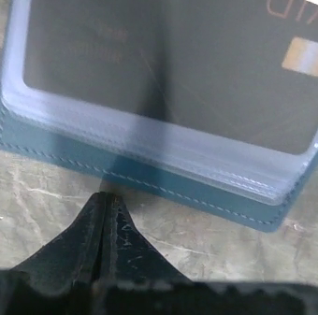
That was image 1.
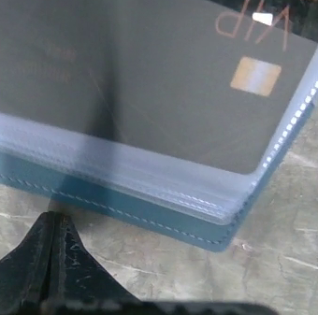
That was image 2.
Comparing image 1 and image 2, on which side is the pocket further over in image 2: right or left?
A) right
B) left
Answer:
B) left
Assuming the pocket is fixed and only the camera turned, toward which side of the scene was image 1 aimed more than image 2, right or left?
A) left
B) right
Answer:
A) left
